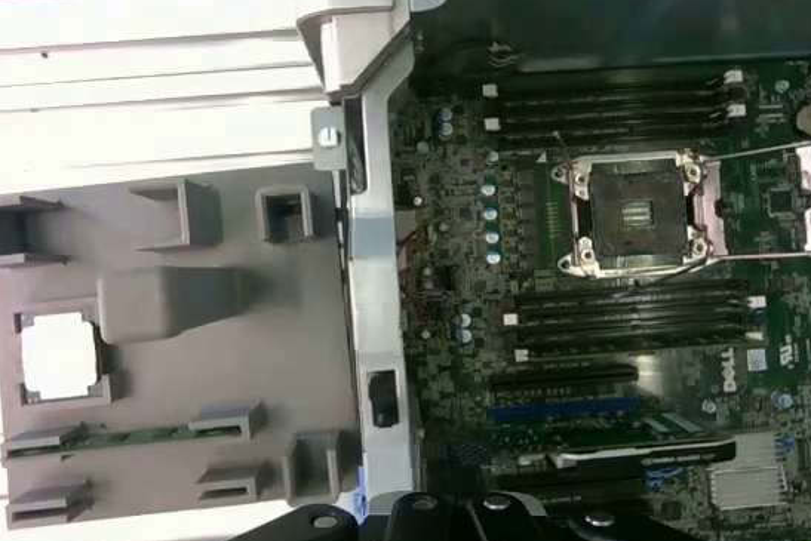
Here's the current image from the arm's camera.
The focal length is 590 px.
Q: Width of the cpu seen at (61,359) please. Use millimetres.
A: 46 millimetres
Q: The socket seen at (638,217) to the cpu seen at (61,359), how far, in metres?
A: 0.358 metres
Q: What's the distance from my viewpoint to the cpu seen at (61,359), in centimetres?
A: 34.7 centimetres
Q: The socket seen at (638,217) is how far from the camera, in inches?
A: 14.1 inches
